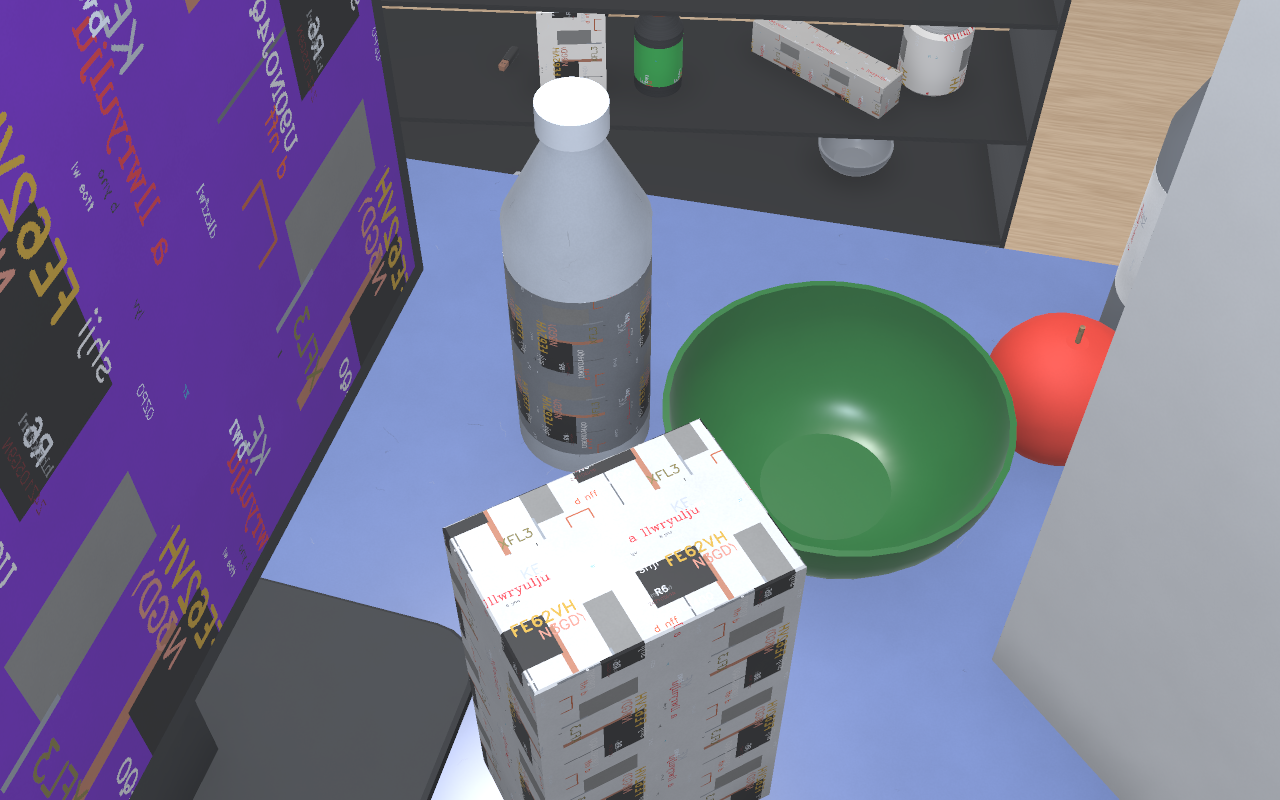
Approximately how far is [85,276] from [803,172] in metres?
1.507

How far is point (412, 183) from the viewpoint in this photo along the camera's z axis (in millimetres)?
844

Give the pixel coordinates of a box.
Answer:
(630, 628)

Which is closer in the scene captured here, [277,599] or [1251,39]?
[1251,39]

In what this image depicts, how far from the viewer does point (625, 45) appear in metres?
1.770

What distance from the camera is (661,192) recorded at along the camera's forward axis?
1.838 m

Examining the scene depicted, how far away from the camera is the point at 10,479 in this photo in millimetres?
407

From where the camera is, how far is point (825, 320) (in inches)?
28.40

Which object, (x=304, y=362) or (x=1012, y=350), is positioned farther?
(x=1012, y=350)

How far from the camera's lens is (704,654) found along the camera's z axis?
48.5 centimetres

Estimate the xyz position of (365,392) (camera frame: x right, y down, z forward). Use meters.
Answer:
(-0.139, -0.004, 0.746)

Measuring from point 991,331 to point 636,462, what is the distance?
0.334m

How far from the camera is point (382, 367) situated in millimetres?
757

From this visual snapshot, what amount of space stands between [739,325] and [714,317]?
20 millimetres

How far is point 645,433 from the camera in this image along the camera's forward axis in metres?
0.724

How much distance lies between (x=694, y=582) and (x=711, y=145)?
4.840 feet

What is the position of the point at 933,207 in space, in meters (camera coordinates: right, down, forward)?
(0.362, -0.238, 1.822)
